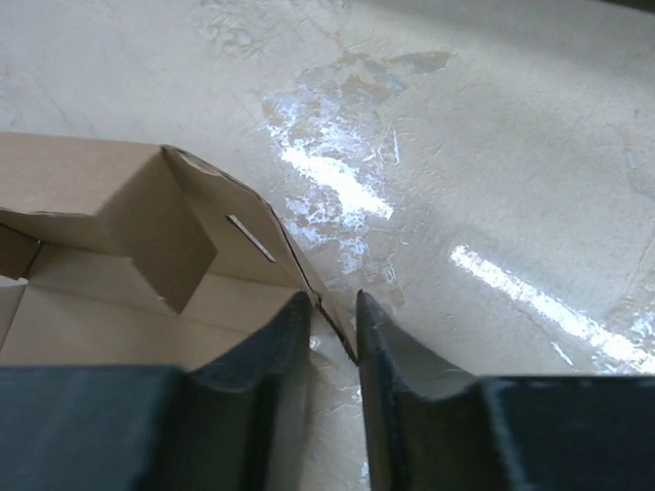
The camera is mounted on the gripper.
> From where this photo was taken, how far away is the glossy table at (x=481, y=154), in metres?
Around 0.212m.
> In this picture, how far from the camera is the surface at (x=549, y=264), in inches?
The camera is 7.7in from the surface at (x=549, y=264).
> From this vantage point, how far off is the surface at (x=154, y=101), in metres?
It's about 0.283m away.
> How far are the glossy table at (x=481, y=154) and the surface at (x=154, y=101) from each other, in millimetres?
Best guess: 225mm.
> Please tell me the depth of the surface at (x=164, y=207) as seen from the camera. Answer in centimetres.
About 13.6cm.
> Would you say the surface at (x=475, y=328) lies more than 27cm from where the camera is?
no
